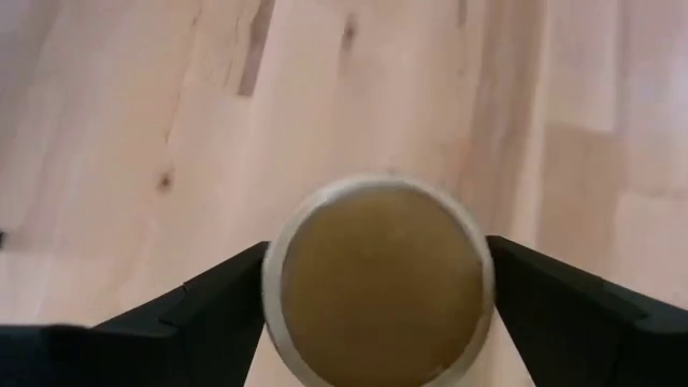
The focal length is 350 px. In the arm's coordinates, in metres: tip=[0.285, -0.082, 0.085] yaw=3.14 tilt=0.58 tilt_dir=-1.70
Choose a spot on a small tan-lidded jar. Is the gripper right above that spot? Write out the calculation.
Small tan-lidded jar: at (378, 274)
Going straight down, the gripper lands at: (379, 258)
Offset right in the picture: about -0.003 m
Offset up in the picture: about -0.005 m
Picture right, in the arm's axes = (cos(yaw), sin(yaw)) = (cos(3.14), sin(3.14)) = (-1.000, 0.002)
Picture up, in the arm's axes = (-sin(yaw), cos(yaw)) = (-0.002, -1.000)
Move = offset right * picture right + offset up * picture up = -0.003 * (-1.000, 0.002) + (-0.005) * (-0.002, -1.000) = (0.003, 0.005) m
Goal = tip + move = (0.285, -0.082) + (0.003, 0.005) = (0.288, -0.077) m
Distance to move = sqrt(0.003^2 + 0.005^2) = 0.006 m
Lined up (within 0.02 m)? 0.006 < 0.02, so yes
